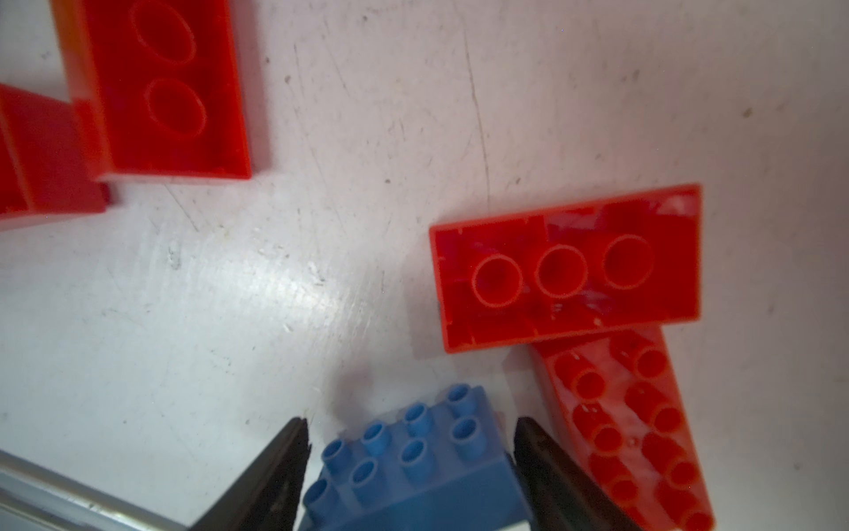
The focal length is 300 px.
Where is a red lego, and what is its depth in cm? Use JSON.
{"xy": [588, 268], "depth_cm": 7.6}
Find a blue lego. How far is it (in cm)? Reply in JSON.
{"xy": [426, 474], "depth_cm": 8.4}
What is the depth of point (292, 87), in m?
0.09
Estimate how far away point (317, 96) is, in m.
0.09
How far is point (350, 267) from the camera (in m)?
0.10
